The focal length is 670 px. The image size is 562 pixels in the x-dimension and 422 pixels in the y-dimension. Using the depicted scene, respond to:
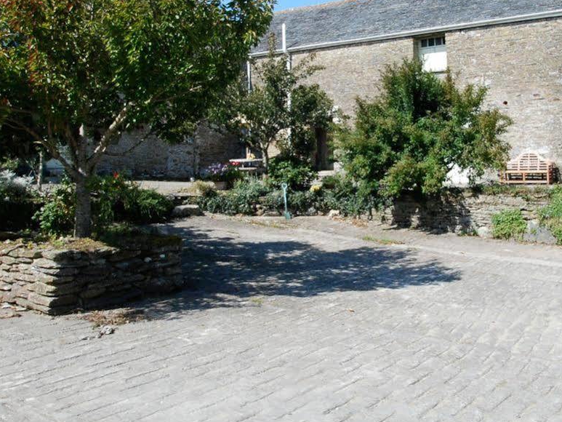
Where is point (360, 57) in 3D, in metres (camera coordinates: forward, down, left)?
(21.16, -5.06, -2.64)

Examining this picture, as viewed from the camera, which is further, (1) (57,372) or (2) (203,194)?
(2) (203,194)

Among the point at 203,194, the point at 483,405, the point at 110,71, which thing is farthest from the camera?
the point at 203,194

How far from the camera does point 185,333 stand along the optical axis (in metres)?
6.66

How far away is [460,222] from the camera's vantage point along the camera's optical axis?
13.9 m

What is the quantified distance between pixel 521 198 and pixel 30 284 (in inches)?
370

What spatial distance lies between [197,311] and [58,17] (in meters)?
3.40

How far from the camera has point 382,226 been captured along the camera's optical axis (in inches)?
591

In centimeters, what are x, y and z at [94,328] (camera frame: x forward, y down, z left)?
(684, 108, 175)

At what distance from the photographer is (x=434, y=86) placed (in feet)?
44.8

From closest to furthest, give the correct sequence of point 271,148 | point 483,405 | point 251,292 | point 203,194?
point 483,405, point 251,292, point 203,194, point 271,148

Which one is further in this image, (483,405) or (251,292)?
(251,292)

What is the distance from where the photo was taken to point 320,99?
59.9ft

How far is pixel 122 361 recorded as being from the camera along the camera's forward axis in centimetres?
585

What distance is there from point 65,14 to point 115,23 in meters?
0.59

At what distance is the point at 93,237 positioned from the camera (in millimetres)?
8138

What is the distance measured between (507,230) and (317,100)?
7088 mm

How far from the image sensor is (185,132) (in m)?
8.70

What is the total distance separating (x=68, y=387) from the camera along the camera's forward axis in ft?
17.1

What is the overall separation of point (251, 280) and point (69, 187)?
302 centimetres

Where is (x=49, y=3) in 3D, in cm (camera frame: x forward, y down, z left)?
(686, -213, 232)

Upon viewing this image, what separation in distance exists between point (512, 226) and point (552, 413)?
8818 mm
